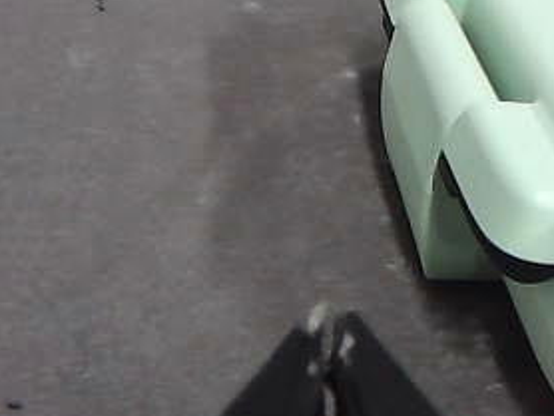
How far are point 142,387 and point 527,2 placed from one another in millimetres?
176

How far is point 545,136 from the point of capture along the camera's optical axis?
24.6 cm

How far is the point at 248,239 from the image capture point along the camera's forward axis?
12.52 inches

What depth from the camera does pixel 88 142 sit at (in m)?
0.351

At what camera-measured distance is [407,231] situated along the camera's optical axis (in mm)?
333

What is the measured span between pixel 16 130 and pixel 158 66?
76mm

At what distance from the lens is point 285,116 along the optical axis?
15.12 inches

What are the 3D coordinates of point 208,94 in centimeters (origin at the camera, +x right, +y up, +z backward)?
(-3.0, 4.9, -38.9)

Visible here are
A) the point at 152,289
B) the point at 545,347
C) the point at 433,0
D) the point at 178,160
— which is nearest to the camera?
the point at 545,347

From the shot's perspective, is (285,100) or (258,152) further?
(285,100)

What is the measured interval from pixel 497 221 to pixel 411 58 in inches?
3.72

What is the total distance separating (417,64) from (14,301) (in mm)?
150

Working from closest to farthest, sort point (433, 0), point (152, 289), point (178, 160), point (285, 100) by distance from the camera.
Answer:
point (152, 289), point (433, 0), point (178, 160), point (285, 100)

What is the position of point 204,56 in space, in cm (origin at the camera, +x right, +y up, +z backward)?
(-3.4, 7.0, -41.6)

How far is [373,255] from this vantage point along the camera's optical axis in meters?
0.319

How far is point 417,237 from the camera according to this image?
0.309m

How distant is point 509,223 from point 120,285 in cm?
12.7

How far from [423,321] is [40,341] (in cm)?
11.9

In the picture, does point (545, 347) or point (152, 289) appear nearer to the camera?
point (545, 347)

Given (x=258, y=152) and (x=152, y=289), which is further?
(x=258, y=152)

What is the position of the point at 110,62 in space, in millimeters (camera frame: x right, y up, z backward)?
(-73, 64, -400)

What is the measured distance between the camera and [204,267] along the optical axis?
0.999ft

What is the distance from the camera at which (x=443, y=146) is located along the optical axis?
0.271 metres
